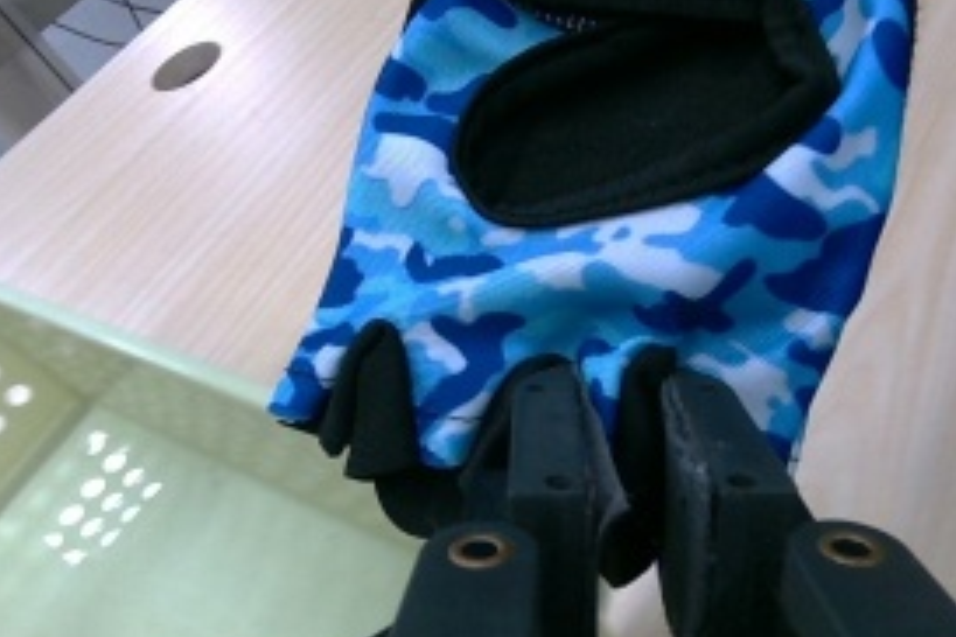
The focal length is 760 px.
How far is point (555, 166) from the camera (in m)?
0.105
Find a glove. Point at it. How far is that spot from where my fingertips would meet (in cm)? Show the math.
Where the fingertips would meet: pixel (621, 425), depth ~ 11.4 cm
Glove: pixel (625, 169), depth ~ 10.1 cm
Ahead = object depth - fingertip depth = 10.1 - 11.4 = -1.3 cm
Right of the fingertips ~ -0.1 cm
Down from the fingertips ~ -3.5 cm
Distance = sqrt(ahead**2 + right**2 + down**2) = sqrt((-1.3)**2 + (-0.1)**2 + (-3.5)**2) = 3.7 cm
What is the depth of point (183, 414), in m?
0.257
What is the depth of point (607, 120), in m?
0.105
